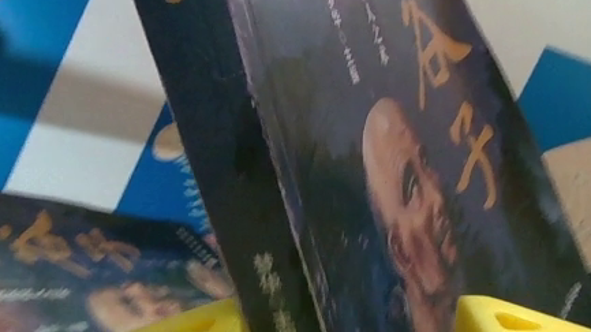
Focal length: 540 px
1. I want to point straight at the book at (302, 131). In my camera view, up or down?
Up.
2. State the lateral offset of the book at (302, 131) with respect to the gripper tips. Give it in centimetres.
0.9cm left.
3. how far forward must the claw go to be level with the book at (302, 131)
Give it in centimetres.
1.1cm.
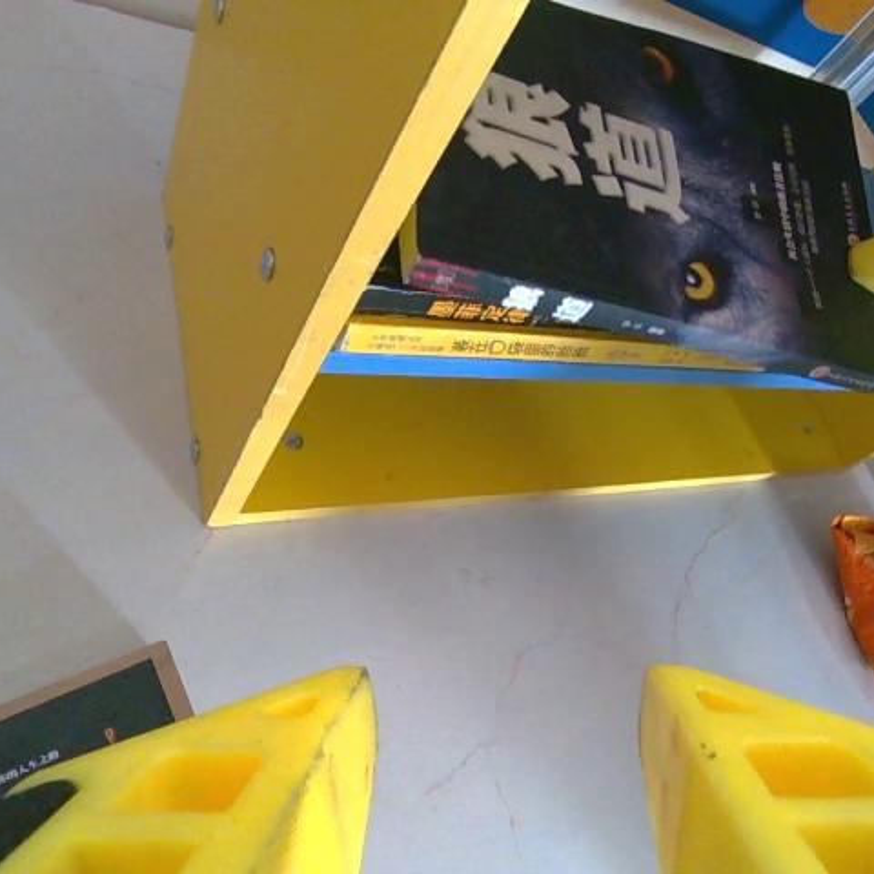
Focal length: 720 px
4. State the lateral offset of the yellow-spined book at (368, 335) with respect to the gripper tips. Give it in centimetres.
4.1cm left.
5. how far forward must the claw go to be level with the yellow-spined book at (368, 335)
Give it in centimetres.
14.1cm.
